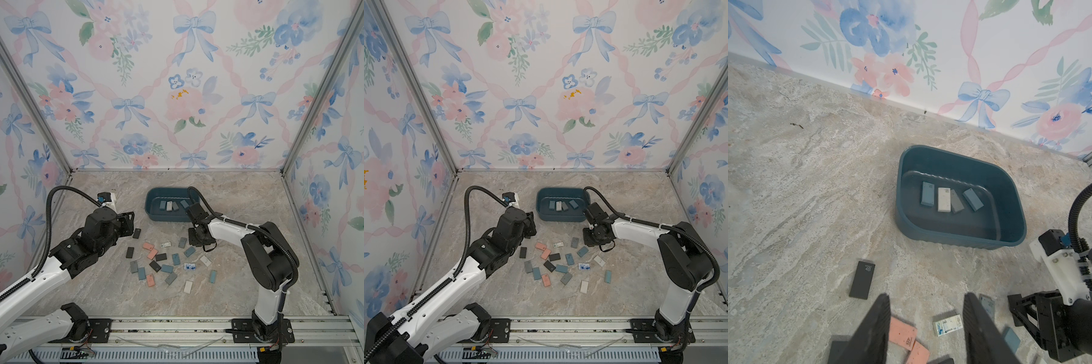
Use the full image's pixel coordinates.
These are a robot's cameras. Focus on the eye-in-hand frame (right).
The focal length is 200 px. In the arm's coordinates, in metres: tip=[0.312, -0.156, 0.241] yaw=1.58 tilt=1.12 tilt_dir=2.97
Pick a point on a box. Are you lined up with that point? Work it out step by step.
Box: at (902, 164)
Where the gripper would land, going straight down: (866, 327)
Offset right in the image: about 0.013 m
Offset up in the image: about 0.213 m
Image right, in the arm's axes = (cos(yaw), sin(yaw)) = (cos(1.58), sin(1.58)) = (-0.009, 1.000)
Image up, in the arm's axes = (-sin(yaw), cos(yaw)) = (-1.000, -0.009)
Move = offset right * image right + offset up * image up = 0.013 * (-0.009, 1.000) + 0.213 * (-1.000, -0.009) = (-0.213, 0.011) m
Target = tip + move = (0.312, -0.156) + (-0.213, 0.011) = (0.099, -0.145) m
Length of the move = sqrt((-0.213)^2 + 0.011^2) = 0.213 m
Lined up (within 0.02 m)? 0.213 >= 0.02, so no
